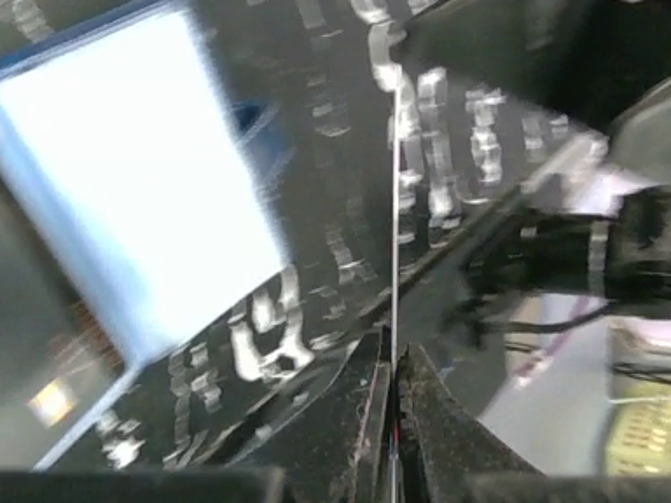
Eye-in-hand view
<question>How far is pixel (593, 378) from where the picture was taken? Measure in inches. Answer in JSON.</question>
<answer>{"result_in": 28.6}</answer>
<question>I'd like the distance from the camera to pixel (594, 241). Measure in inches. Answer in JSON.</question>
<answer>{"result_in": 18.1}</answer>
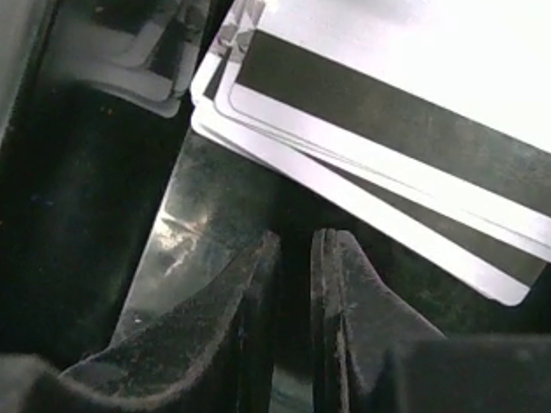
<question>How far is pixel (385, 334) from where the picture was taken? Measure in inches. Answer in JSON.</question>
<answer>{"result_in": 3.4}</answer>
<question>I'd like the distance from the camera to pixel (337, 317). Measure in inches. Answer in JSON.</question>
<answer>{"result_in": 3.8}</answer>
